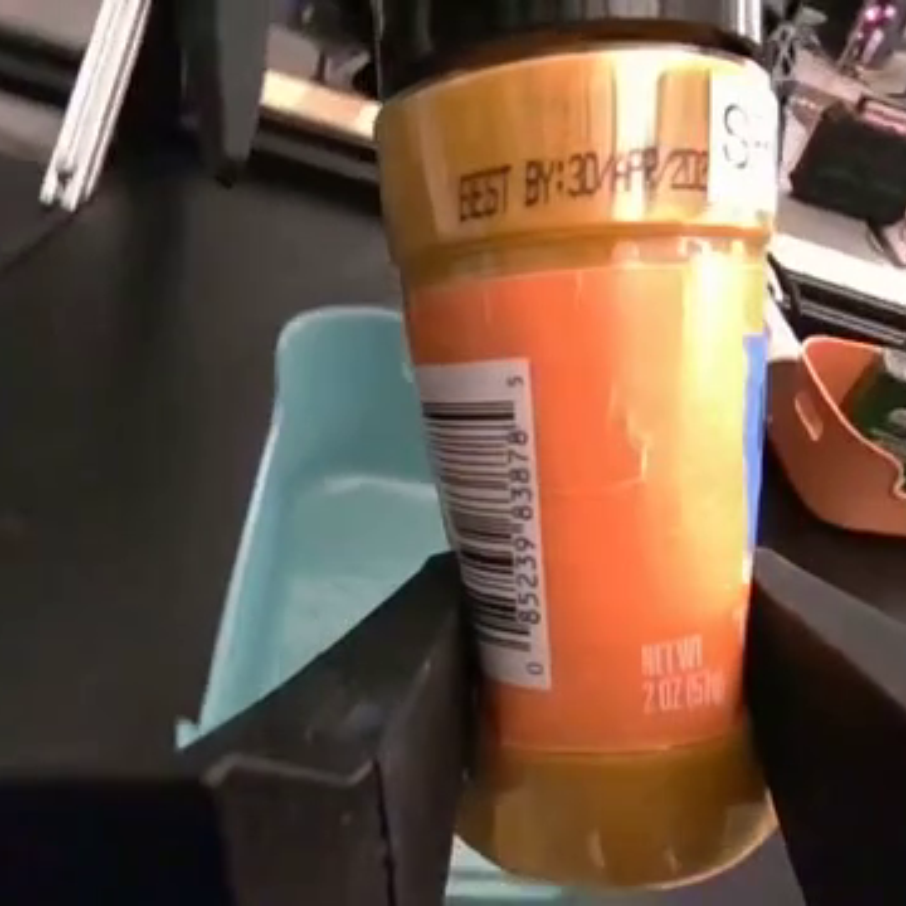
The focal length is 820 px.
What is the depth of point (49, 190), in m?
0.453
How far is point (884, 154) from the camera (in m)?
2.847
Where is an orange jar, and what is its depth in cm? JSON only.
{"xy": [585, 429], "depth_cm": 8.0}
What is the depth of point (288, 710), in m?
0.065
